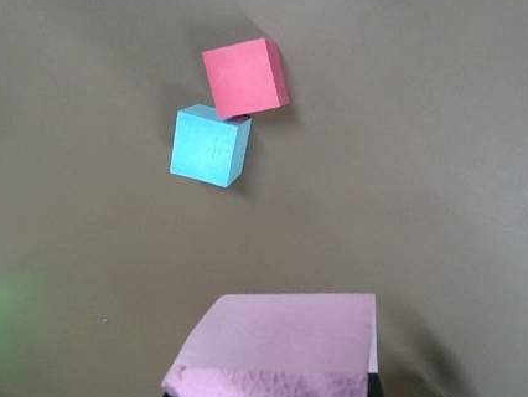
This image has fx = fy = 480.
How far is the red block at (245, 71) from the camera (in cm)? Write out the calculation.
Real size ≈ 6.0 cm
Endpoints: (239, 44), (255, 111)
Apparent size = sqrt((255 - 239)^2 + (111 - 44)^2) = 69 px
Depth = focal length * real size / apparent size = 480 * 6.0 / 69 = 41.7 cm
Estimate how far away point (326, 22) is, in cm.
46.4
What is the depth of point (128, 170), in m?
0.54
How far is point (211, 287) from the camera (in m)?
0.57
